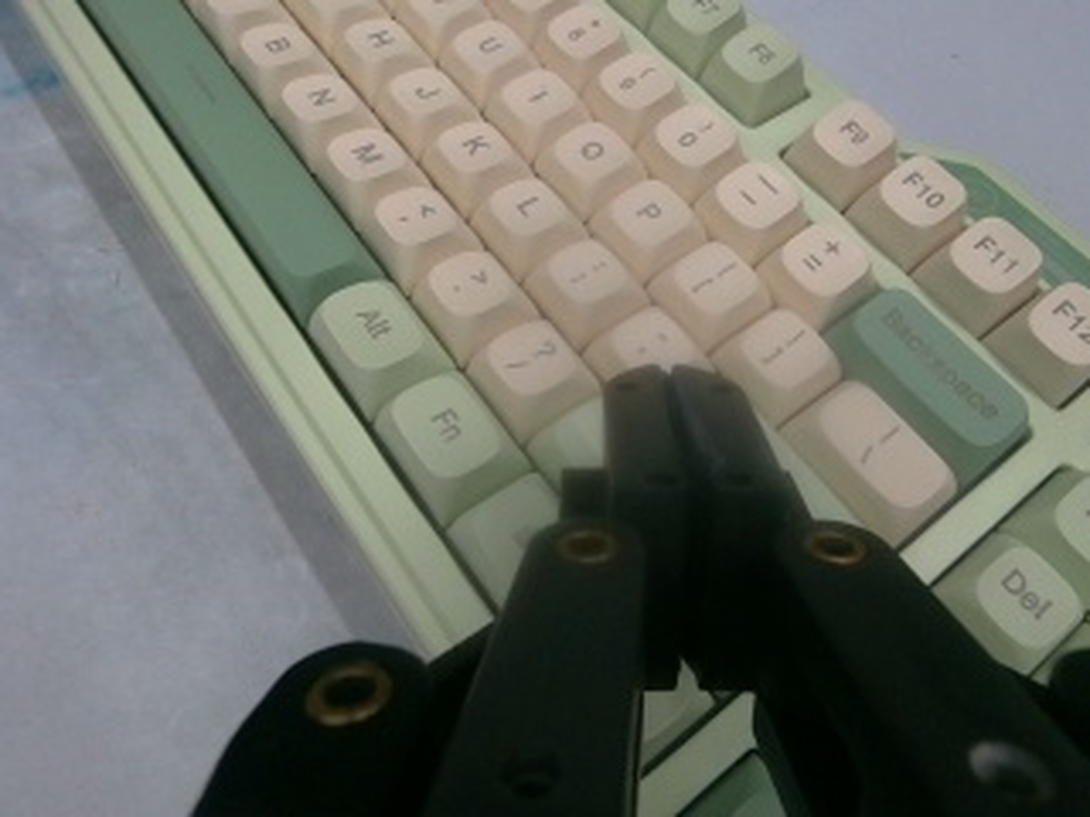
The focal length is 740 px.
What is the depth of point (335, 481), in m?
0.123
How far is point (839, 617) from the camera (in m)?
0.063
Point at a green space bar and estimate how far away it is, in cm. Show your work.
Position in the image: (287, 222)
Endpoints: (194, 165), (268, 116)
Apparent span = √((268 − 194)² + (165 − 116)²) = 89 px
Real span ≈ 1.7 cm
Depth = focal length × real span / apparent span = 740 × 1.7 / 89 = 14.1 cm
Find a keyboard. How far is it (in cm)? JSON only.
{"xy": [499, 199], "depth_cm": 14.2}
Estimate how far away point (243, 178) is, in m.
0.141
